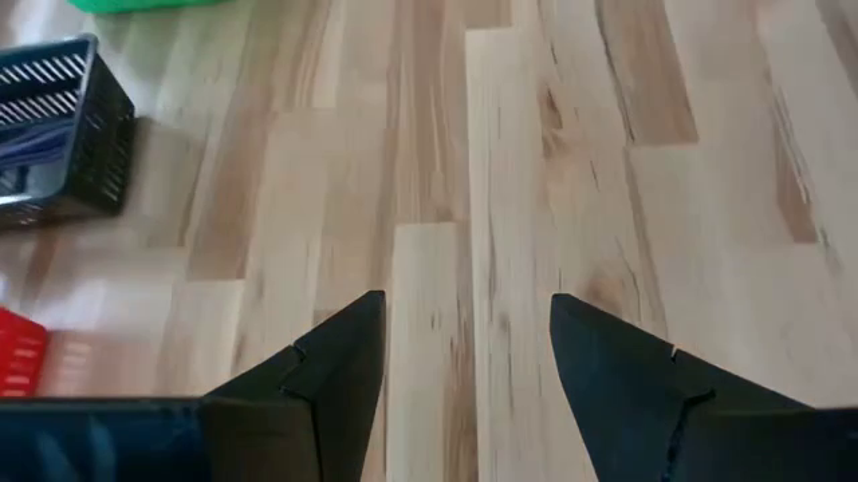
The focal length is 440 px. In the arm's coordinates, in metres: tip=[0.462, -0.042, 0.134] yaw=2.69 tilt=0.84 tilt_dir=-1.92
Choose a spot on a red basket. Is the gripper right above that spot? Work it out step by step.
Red basket: pixel (22, 334)
Where the gripper would land: (482, 395)
Gap right in the image ≈ -0.246 m
Gap up in the image ≈ 0.033 m
Image right, in the arm's axes = (cos(yaw), sin(yaw)) = (cos(2.69), sin(2.69)) = (-0.900, 0.436)
Image up, in the arm's axes = (-sin(yaw), cos(yaw)) = (-0.436, -0.900)
Move = gap right × image right + gap up × image up = -0.246 × (-0.900, 0.436) + 0.033 × (-0.436, -0.900) = (0.207, -0.137) m
New position = tip + move = (0.462, -0.042) + (0.207, -0.137) = (0.669, -0.179) m
Distance to move = √(0.207² + (-0.137)²) = 0.248 m
Lined up (within 0.02 m)? 0.248 ≥ 0.02, so no
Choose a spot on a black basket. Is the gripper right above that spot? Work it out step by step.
Black basket: pixel (63, 99)
Where the gripper would land: (482, 395)
Gap right in the image ≈ -0.274 m
Gap up in the image ≈ 0.194 m
Image right, in the arm's axes = (cos(yaw), sin(yaw)) = (cos(2.69), sin(2.69)) = (-0.900, 0.436)
Image up, in the arm's axes = (-sin(yaw), cos(yaw)) = (-0.436, -0.900)
Move = gap right × image right + gap up × image up = -0.274 × (-0.900, 0.436) + 0.194 × (-0.436, -0.900) = (0.162, -0.294) m
New position = tip + move = (0.462, -0.042) + (0.162, -0.294) = (0.624, -0.336) m
Distance to move = √(0.162² + (-0.294)²) = 0.336 m
Lined up (within 0.02 m)? 0.336 ≥ 0.02, so no
